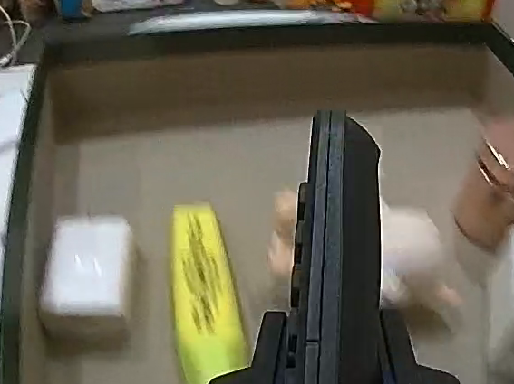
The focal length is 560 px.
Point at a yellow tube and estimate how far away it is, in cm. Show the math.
Pixel: (208, 295)
Edges: (173, 307), (235, 294)
Size in pixels = sqrt((235 - 173)**2 + (307 - 294)**2) = 63 px
Real size ~ 2.6 cm
Depth = focal length * real size / size in pixels = 560 * 2.6 / 63 = 23.1 cm
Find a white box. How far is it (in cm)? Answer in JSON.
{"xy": [91, 277], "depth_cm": 21.2}
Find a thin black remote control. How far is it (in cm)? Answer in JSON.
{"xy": [340, 223], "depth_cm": 11.0}
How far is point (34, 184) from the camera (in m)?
0.228
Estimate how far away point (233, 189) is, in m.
0.289
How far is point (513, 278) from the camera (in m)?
0.221
